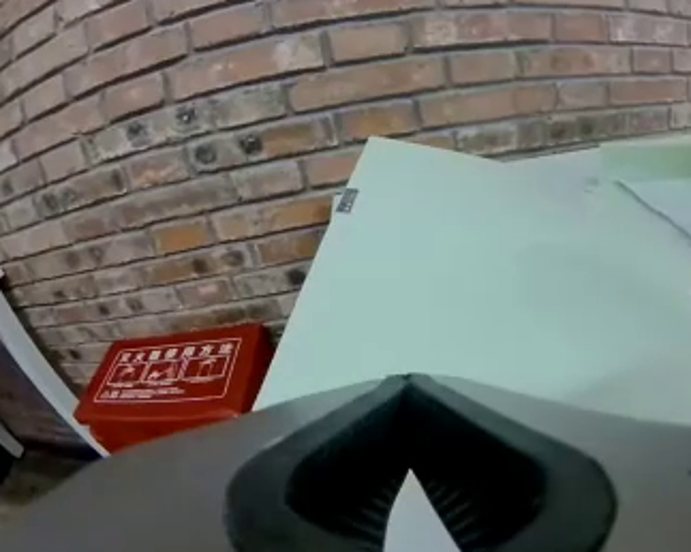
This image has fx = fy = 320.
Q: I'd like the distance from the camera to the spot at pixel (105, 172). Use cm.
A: 47.3 cm.
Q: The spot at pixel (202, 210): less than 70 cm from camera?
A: Yep.
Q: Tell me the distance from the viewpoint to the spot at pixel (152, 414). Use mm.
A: 477 mm.
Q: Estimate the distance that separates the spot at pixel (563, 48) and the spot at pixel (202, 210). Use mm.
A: 646 mm.
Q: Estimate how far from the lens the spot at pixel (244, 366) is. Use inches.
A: 21.0 in.
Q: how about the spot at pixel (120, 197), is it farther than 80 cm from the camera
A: Nope.
